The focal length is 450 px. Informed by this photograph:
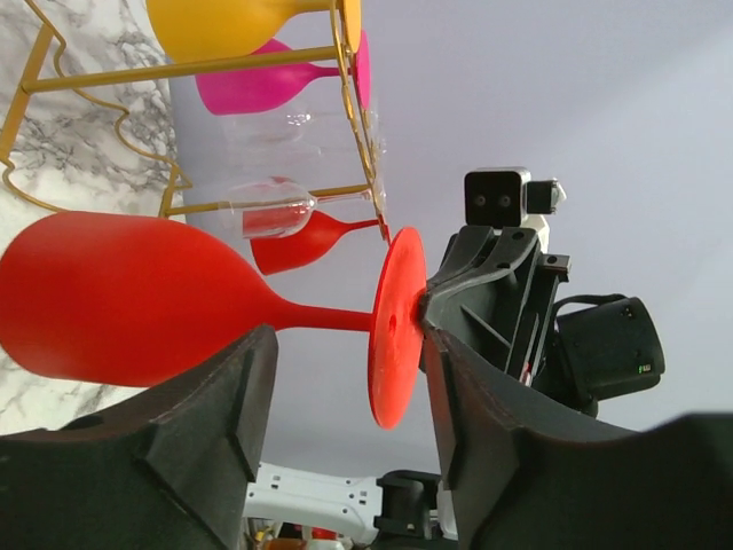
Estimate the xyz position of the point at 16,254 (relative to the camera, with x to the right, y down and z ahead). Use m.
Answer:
(-0.150, -0.011, 0.188)

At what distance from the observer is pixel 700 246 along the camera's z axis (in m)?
0.679

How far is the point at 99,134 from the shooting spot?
0.546 metres

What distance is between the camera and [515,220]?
0.310 m

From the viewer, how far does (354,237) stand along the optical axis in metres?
0.753

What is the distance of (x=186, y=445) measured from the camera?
7.6 cm

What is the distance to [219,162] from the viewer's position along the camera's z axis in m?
0.741

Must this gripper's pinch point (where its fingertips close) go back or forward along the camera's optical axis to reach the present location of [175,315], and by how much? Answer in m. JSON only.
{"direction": "forward", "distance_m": 0.032}

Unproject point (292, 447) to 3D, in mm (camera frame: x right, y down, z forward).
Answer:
(-148, 318, 853)

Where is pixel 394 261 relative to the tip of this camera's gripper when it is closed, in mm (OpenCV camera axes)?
(15, -25, 4)

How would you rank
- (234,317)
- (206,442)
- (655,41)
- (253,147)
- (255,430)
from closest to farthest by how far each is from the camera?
(206,442) → (255,430) → (234,317) → (253,147) → (655,41)

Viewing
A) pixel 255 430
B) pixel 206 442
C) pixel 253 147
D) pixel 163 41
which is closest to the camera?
pixel 206 442

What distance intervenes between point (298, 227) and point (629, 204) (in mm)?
511

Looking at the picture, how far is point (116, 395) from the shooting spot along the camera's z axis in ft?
1.874

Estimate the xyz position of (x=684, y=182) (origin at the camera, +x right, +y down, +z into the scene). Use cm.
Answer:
(47.0, -14.6, 66.4)

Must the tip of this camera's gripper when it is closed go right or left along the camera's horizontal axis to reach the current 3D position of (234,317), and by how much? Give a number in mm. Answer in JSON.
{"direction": "left", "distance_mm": 48}

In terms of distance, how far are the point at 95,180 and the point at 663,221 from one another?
79.5 cm

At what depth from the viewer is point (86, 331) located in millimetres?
182

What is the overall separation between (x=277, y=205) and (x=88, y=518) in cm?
46.0

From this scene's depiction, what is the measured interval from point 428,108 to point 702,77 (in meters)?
0.388

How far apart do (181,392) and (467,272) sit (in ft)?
0.617

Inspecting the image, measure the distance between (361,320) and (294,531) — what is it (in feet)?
3.234

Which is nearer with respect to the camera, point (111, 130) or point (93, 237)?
point (93, 237)

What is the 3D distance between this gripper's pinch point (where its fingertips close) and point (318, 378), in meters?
0.690

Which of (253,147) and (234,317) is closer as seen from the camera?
(234,317)

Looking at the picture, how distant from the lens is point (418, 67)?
68.8 centimetres
